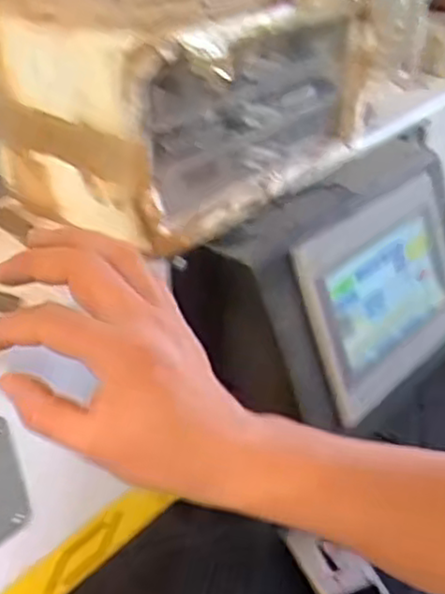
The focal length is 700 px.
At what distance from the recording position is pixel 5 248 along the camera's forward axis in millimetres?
481

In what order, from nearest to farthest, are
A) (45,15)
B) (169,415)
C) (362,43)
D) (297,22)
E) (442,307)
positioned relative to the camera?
(169,415), (45,15), (297,22), (362,43), (442,307)

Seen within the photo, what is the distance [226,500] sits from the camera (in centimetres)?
35.7

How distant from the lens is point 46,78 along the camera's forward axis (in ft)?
1.454

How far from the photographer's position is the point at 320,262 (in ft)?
1.731

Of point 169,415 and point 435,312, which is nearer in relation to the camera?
point 169,415

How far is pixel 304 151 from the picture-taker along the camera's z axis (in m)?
0.572

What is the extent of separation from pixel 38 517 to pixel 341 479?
22.9 cm

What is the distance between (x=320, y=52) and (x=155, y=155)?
7.13 inches

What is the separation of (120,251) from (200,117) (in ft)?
0.502

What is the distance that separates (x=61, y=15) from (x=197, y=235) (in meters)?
0.154

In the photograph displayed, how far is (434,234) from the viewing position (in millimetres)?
644

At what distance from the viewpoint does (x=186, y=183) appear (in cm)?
50.3

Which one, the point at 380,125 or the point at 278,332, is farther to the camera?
the point at 380,125

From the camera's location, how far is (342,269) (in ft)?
1.794

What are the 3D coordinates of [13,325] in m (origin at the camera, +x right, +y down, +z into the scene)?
(-0.103, 0.015, 0.351)

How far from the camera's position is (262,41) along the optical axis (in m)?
0.483

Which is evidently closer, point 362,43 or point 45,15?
point 45,15

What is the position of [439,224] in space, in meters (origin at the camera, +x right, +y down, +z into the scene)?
(0.205, -0.068, 0.656)

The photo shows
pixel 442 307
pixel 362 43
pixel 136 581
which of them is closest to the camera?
pixel 362 43

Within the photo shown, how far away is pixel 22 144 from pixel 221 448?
26.6 cm

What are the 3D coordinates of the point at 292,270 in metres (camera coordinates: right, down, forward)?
(0.052, -0.019, 0.512)

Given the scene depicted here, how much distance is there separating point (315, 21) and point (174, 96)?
127mm
